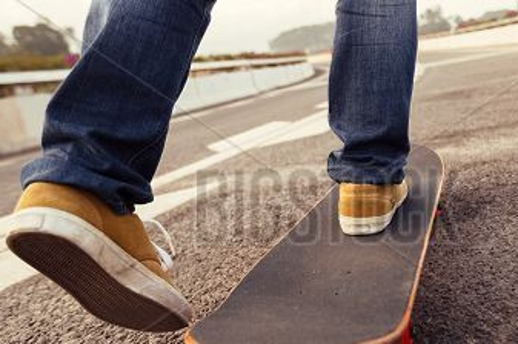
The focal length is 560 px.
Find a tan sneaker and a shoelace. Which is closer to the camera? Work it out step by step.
Tan sneaker: pixel (97, 257), depth ≈ 58.9 cm
Shoelace: pixel (159, 249), depth ≈ 73.0 cm
Comparison: 58.9 < 73.0
Answer: tan sneaker
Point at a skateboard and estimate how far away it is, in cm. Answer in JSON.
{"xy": [329, 287], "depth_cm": 68.5}
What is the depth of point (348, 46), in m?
0.76
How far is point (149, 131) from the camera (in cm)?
65.7
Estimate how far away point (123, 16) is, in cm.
61.7
